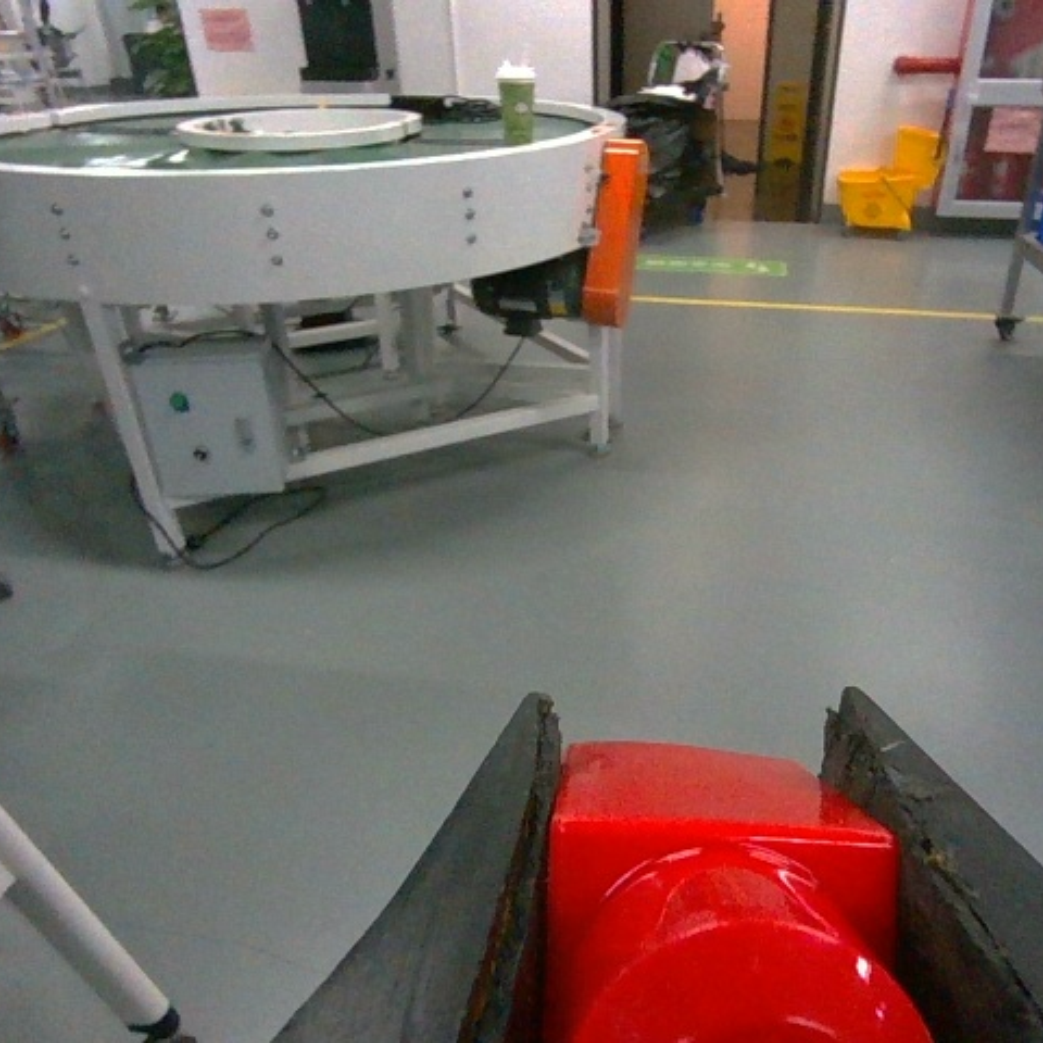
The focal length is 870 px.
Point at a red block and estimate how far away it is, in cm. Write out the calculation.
Position in the image: (718, 872)
Opposite edges: (548, 891), (896, 891)
Size in pixels = 896 - 548 = 348 px
Physical size: about 3.1 cm
Depth = focal length * physical size / size in pixels = 870 * 3.1 / 348 = 7.8 cm
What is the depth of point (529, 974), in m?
0.07
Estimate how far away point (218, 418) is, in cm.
182.4
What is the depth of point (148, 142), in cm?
210.6
